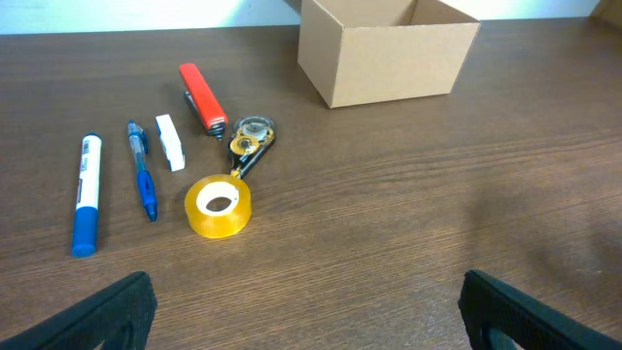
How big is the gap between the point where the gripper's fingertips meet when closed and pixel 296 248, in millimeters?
167

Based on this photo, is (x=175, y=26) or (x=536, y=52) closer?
(x=175, y=26)

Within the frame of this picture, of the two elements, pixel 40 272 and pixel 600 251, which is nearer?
pixel 40 272

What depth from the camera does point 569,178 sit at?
355 mm

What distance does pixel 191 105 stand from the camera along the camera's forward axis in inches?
14.81

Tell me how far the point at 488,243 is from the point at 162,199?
0.29 m

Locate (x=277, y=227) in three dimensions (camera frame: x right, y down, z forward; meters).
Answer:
(-0.029, 0.044, 0.273)

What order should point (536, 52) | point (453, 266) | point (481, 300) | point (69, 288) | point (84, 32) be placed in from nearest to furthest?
point (481, 300), point (69, 288), point (453, 266), point (84, 32), point (536, 52)

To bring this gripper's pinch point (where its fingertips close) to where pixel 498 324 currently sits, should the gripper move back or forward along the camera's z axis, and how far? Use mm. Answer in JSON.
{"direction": "back", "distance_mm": 17}

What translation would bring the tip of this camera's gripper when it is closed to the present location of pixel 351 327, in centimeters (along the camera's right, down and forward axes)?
(2.9, 7.3, 12.6)

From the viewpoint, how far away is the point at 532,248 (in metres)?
0.28

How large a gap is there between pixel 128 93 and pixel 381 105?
32.3 centimetres

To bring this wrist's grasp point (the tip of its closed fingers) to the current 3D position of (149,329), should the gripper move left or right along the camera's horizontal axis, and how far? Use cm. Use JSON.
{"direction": "left", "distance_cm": 4.7}

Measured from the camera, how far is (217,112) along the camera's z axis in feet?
1.08

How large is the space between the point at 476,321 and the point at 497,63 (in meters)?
0.60

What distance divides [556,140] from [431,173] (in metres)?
0.20

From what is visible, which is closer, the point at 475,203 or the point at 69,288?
the point at 69,288

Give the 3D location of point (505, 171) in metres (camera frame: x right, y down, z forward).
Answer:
(0.220, -0.005, 0.353)

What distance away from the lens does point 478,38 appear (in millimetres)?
637

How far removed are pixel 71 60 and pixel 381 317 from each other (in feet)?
1.66

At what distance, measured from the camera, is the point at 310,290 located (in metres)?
0.24

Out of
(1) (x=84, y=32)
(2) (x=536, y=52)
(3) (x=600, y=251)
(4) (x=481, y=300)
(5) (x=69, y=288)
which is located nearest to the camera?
(4) (x=481, y=300)

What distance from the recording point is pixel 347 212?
0.957 feet

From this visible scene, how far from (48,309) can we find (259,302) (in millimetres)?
140

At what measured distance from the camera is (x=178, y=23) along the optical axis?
53.1cm

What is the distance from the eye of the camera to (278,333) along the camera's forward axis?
213 millimetres

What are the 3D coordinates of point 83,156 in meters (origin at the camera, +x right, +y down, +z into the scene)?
(-0.211, -0.018, 0.289)
